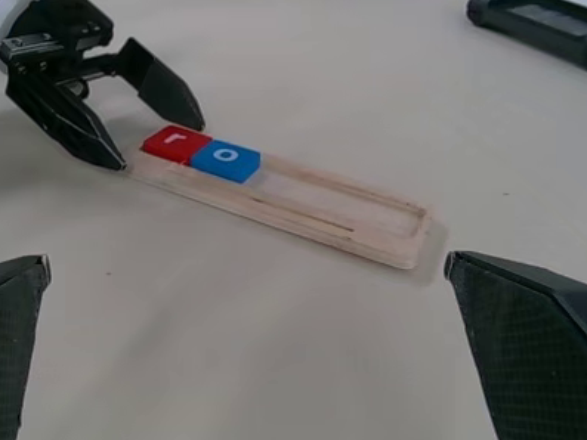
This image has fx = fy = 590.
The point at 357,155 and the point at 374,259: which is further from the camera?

the point at 357,155

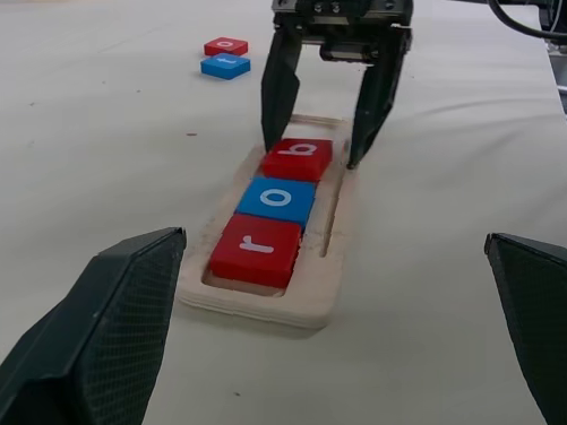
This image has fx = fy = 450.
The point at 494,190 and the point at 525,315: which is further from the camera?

the point at 494,190

